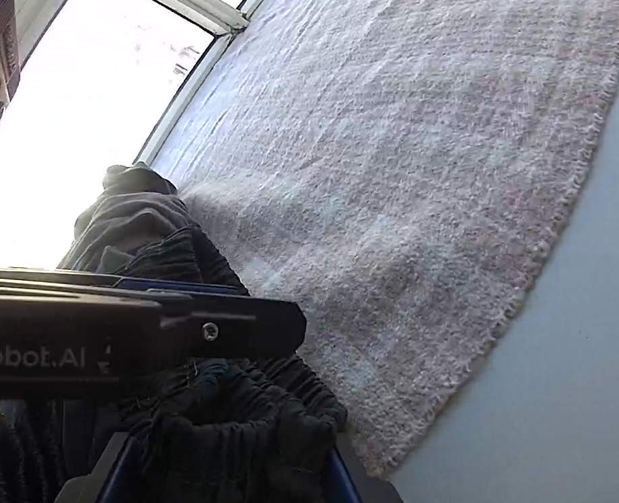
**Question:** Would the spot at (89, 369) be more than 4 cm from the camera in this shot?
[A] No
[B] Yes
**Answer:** [B]

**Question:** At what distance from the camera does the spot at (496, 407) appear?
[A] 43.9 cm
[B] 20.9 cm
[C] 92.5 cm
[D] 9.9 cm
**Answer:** [D]

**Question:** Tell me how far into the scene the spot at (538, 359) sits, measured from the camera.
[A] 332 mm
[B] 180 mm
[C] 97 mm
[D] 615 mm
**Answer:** [C]

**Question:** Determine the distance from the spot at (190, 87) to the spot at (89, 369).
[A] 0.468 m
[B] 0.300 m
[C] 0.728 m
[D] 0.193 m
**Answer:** [C]

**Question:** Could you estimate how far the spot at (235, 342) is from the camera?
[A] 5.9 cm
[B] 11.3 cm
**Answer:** [B]

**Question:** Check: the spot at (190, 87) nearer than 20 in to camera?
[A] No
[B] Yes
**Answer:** [A]

